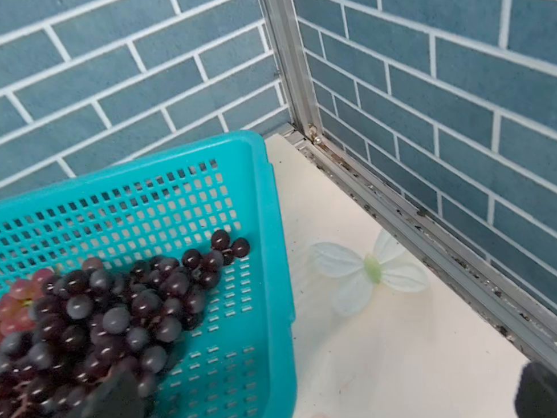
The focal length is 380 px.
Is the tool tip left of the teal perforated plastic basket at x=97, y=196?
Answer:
Nope.
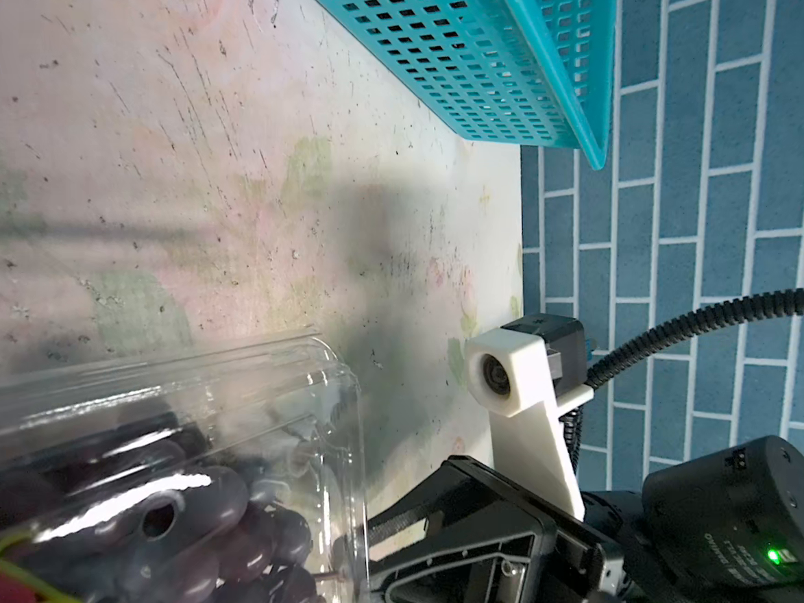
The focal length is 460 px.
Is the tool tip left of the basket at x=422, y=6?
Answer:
Yep.
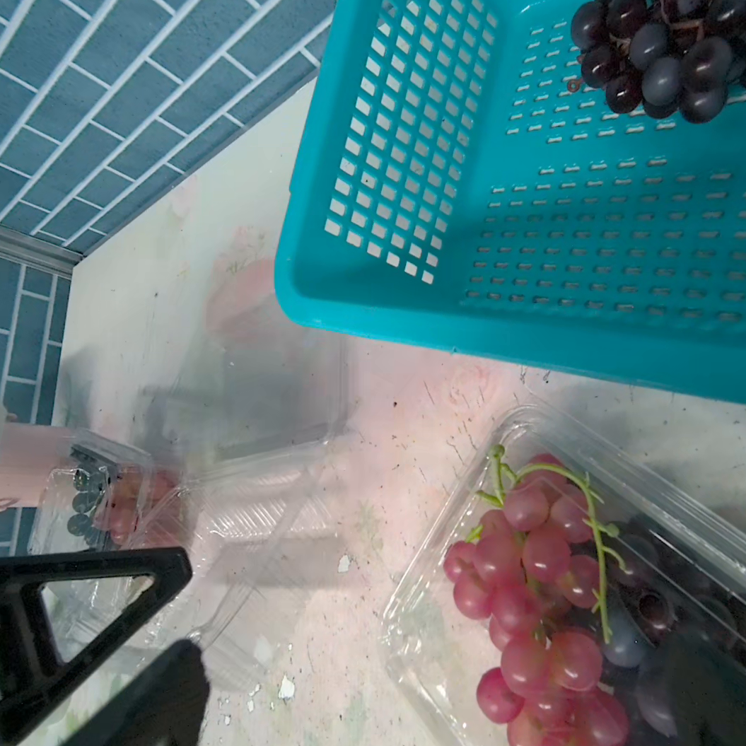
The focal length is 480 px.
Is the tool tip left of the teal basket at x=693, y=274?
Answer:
Yep.
